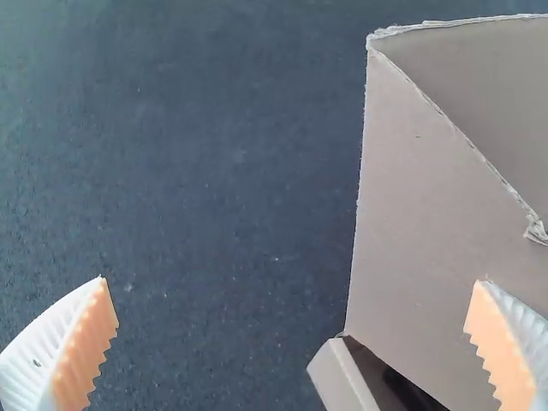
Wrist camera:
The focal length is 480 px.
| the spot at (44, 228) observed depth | 283mm |
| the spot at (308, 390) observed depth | 256mm |
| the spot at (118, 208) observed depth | 296mm |
